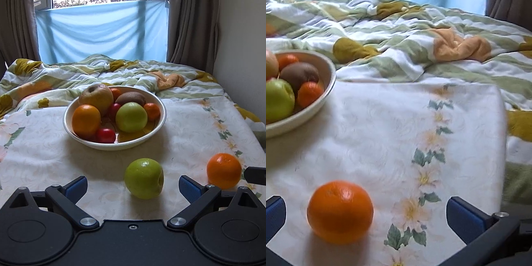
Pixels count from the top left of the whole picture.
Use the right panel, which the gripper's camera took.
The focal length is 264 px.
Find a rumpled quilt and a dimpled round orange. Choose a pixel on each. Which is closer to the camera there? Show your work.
Rumpled quilt: pixel (396, 26), depth: about 97.0 cm
Dimpled round orange: pixel (340, 212), depth: about 19.9 cm
Depths: 19.9 < 97.0
Answer: dimpled round orange
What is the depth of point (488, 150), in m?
0.271
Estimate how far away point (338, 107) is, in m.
0.353
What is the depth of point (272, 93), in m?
0.303
